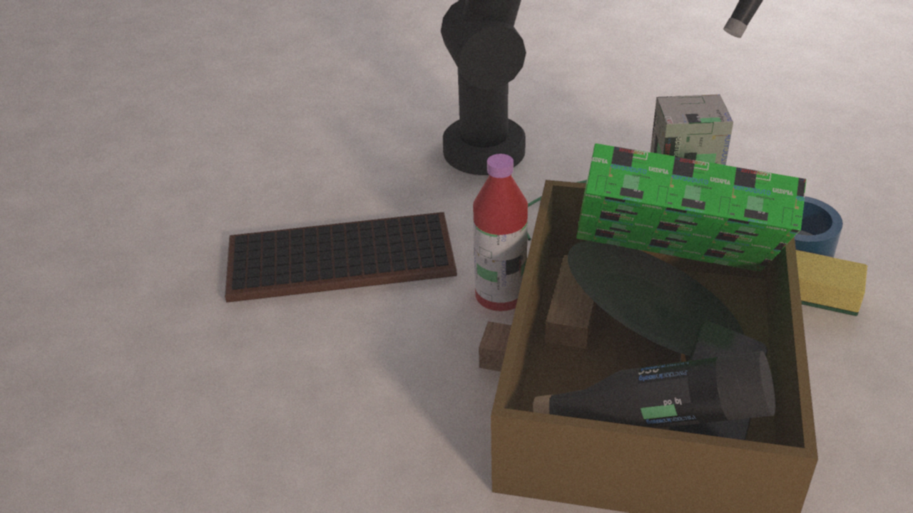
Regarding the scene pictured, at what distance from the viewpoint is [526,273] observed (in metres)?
1.07

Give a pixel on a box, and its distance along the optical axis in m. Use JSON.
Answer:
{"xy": [689, 207], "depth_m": 0.994}

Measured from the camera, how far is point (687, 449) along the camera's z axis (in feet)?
2.91

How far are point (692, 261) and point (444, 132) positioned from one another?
0.45 m

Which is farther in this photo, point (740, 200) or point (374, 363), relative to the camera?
point (374, 363)

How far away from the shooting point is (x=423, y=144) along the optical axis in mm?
1509

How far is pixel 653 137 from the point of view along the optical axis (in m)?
1.23

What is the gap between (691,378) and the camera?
890 mm

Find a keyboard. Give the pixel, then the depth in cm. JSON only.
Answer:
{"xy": [338, 256], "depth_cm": 126.9}

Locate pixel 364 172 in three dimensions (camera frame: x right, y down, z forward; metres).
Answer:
(-0.140, -0.128, 1.452)

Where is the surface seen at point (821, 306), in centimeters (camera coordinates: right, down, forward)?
(45.3, 6.2, 118.2)

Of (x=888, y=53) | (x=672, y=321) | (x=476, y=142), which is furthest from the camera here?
(x=888, y=53)

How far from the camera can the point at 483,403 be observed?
1.08 m

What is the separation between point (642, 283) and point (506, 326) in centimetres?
17.4

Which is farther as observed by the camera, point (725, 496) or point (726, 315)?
point (726, 315)

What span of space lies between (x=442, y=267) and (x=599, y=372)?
0.857 ft

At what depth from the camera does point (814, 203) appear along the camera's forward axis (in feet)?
4.18

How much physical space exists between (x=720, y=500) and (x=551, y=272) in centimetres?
41.5

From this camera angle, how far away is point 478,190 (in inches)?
55.35
